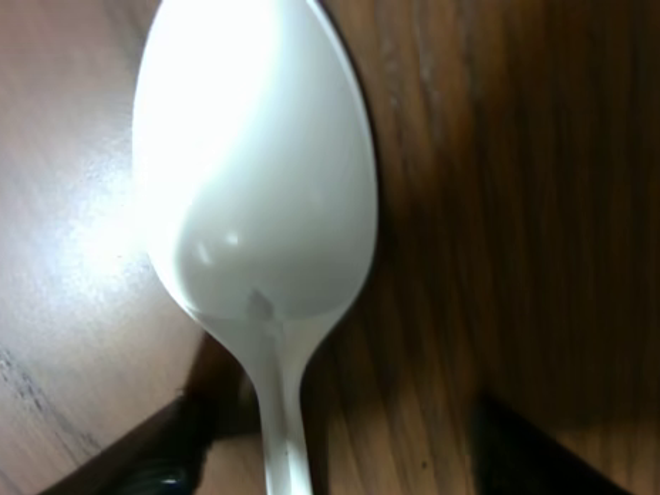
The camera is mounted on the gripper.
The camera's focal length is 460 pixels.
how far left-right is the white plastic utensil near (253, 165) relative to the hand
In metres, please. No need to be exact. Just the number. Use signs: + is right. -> -0.01
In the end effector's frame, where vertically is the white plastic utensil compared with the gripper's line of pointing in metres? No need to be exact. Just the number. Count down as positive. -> -0.05
